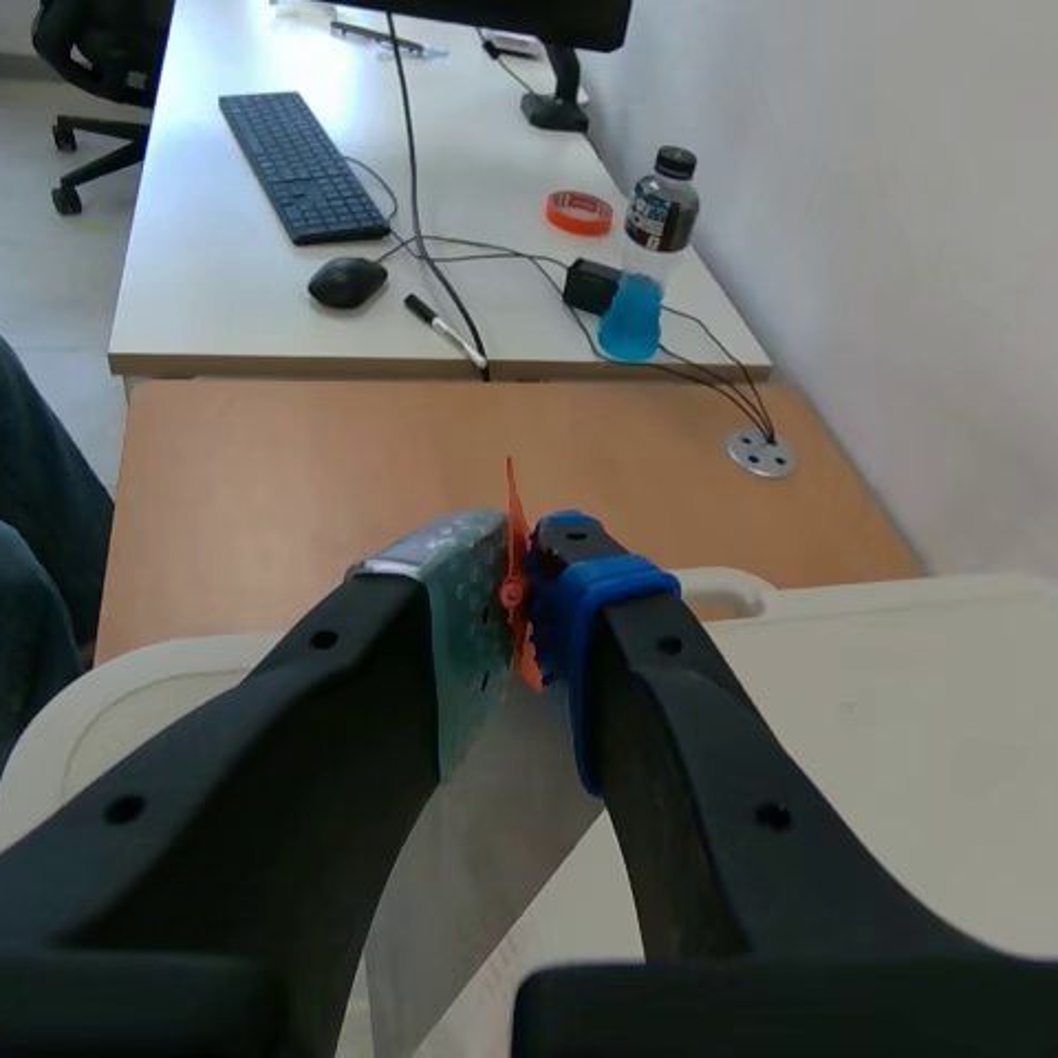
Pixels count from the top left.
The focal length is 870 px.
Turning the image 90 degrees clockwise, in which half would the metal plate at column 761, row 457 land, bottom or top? Bottom.
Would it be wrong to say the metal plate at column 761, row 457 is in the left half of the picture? Yes.
